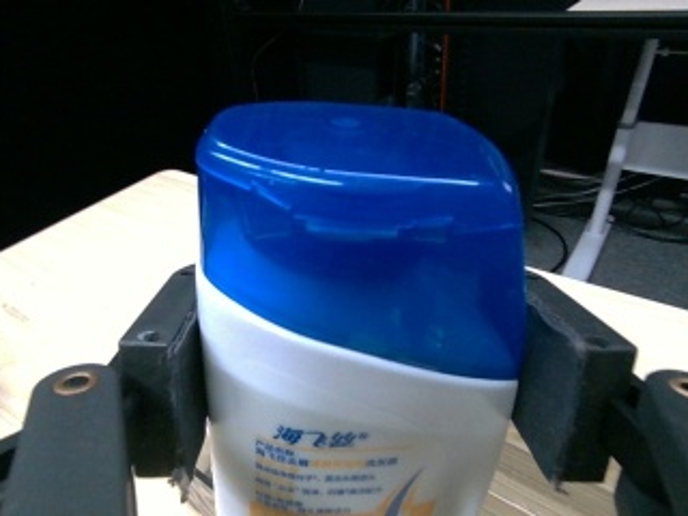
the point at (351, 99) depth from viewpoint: 54.5 in
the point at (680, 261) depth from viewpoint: 58.8 in
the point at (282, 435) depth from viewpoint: 2.9 in
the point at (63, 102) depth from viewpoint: 34.3 in
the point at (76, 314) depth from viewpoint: 17.1 in
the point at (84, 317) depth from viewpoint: 17.0 in
